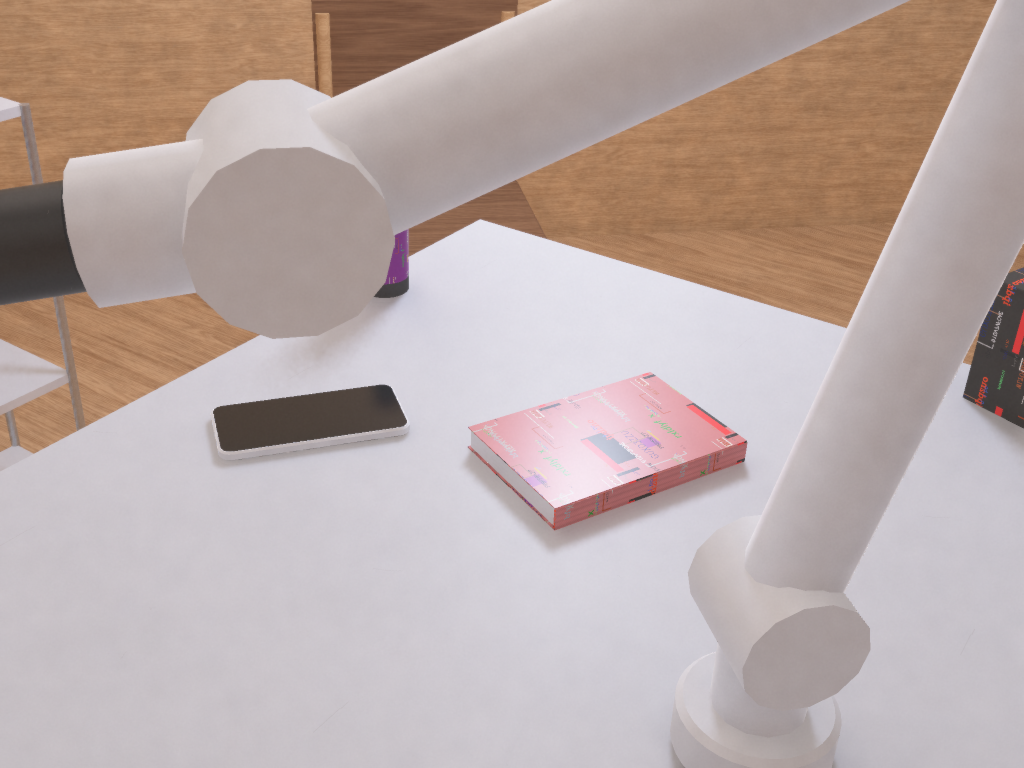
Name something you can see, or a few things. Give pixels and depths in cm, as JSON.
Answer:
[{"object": "book", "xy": [604, 448], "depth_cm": 92.0}]

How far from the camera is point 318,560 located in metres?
0.82

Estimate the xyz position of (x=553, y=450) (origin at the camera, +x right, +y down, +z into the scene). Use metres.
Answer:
(0.032, 0.051, 0.915)

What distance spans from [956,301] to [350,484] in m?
0.50

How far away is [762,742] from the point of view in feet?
2.12

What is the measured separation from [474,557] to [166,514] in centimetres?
22.7

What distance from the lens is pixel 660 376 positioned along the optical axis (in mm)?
1058

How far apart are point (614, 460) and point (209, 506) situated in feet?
0.99

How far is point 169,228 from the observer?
0.41 m

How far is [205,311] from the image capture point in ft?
9.97

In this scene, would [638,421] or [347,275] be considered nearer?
[347,275]

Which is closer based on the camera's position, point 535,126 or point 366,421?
point 535,126

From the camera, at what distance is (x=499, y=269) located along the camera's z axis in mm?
1239

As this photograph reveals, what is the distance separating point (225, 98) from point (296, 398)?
0.56 metres

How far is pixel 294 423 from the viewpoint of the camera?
0.96 m

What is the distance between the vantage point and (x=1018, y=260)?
349.0 centimetres

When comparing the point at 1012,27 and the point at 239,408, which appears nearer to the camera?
the point at 1012,27

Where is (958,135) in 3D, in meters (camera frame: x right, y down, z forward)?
(0.192, -0.107, 0.513)
